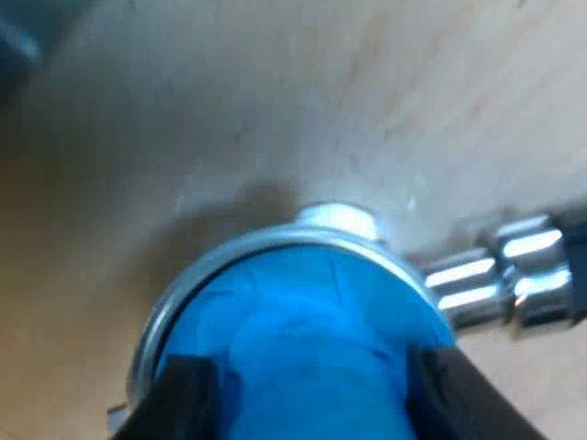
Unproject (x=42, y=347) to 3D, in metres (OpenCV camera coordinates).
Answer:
(-0.055, 0.028, 0.176)

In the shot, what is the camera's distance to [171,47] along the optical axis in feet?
0.581

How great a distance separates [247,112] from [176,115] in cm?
1.6

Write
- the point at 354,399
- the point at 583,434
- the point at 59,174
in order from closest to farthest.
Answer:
the point at 354,399 < the point at 59,174 < the point at 583,434

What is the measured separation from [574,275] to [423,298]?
5.5cm

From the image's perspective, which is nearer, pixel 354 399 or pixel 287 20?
pixel 354 399

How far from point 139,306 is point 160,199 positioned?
2.4cm

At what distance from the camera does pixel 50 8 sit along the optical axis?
17.3 centimetres

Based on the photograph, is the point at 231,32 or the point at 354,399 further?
the point at 231,32

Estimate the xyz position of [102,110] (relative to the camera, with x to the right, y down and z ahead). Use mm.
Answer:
(-41, -24, 176)

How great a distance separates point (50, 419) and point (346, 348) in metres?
0.094

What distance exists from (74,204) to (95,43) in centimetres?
3.5

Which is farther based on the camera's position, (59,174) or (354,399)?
(59,174)

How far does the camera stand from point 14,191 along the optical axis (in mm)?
174

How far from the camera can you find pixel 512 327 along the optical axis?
192 millimetres

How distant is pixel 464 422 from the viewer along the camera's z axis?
3.64 inches

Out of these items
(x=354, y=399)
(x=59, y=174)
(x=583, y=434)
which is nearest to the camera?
(x=354, y=399)

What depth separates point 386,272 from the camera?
0.129 meters

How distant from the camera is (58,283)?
6.93 inches

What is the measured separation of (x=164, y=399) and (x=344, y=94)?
0.101m

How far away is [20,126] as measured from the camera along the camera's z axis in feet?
0.569

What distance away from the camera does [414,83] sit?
0.609 ft

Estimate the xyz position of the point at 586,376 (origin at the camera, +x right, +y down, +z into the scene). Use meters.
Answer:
(0.070, 0.038, 0.195)
